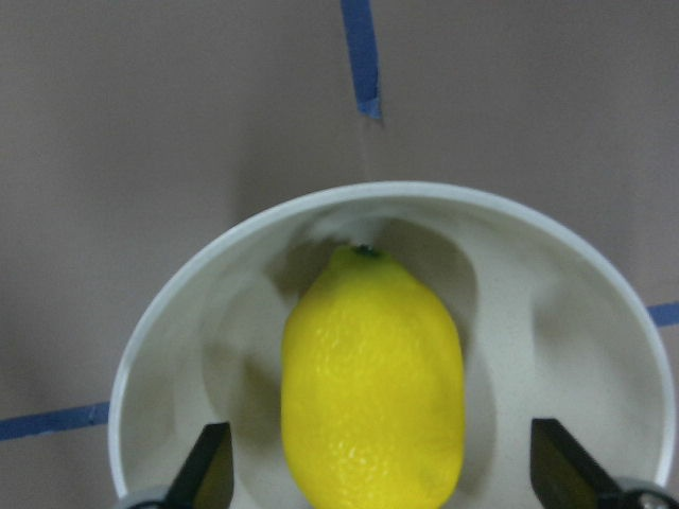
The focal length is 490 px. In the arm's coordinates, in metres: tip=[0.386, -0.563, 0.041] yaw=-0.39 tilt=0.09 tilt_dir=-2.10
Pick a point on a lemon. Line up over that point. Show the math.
Lemon: at (373, 389)
Going straight down, the gripper lands at: (377, 432)
Gap right in the picture ≈ -0.002 m
Gap up in the picture ≈ 0.022 m
Picture right, in the arm's axes = (cos(yaw), sin(yaw)) = (cos(-0.39), sin(-0.39)) = (0.925, -0.380)
Picture up, in the arm's axes = (-sin(yaw), cos(yaw)) = (0.380, 0.925)
Move = gap right × picture right + gap up × picture up = -0.002 × (0.925, -0.380) + 0.022 × (0.380, 0.925) = (0.007, 0.021) m
New position = tip + move = (0.386, -0.563) + (0.007, 0.021) = (0.393, -0.542) m
Length of the move = √(0.007² + 0.021²) = 0.022 m
Lined up before the move (within 0.02 m)? 0.022 ≥ 0.02, so no
